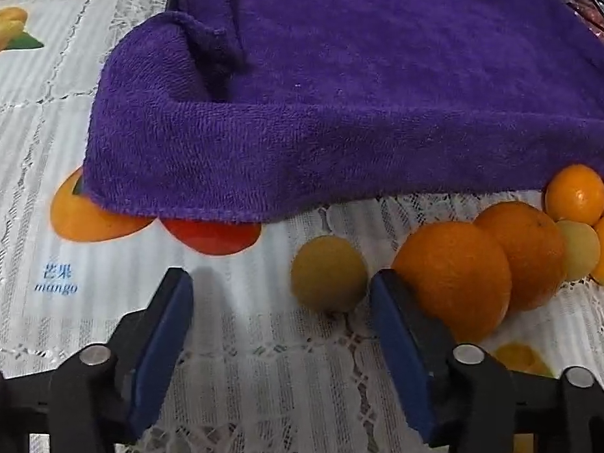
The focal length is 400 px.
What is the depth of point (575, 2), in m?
0.312
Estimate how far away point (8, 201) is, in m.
0.132
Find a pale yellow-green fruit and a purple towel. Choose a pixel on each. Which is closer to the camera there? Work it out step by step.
Pale yellow-green fruit: pixel (328, 274), depth ≈ 11.7 cm
Purple towel: pixel (352, 88), depth ≈ 19.1 cm
Comparison: 11.7 < 19.1
Closer to the camera: pale yellow-green fruit
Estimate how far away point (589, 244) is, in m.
0.128
